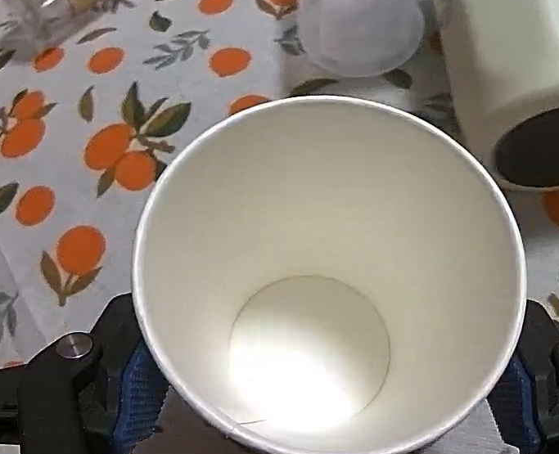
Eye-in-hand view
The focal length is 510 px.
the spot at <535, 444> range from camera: 6.7 centimeters.
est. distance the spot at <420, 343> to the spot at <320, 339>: 3.0 centimeters.
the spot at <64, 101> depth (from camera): 23.8 centimeters.
